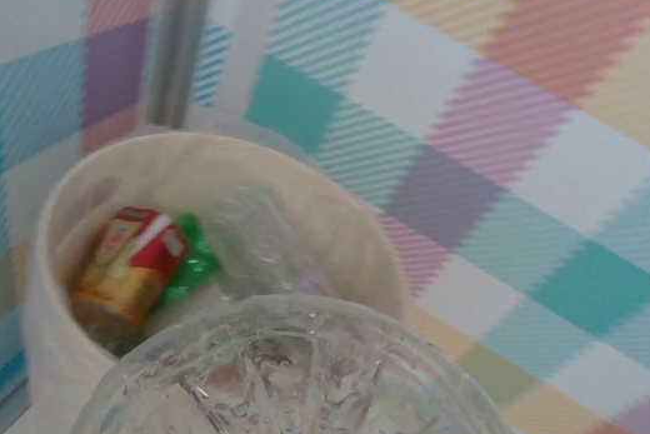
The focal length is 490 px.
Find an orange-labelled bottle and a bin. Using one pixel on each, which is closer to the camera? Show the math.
Orange-labelled bottle: at (130, 270), depth ≈ 37.6 cm
Bin: at (54, 347), depth ≈ 26.9 cm
Compare the depths: 26.9 < 37.6
Closer: bin
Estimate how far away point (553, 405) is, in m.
0.579
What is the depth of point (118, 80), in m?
0.451
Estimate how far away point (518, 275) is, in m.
0.500
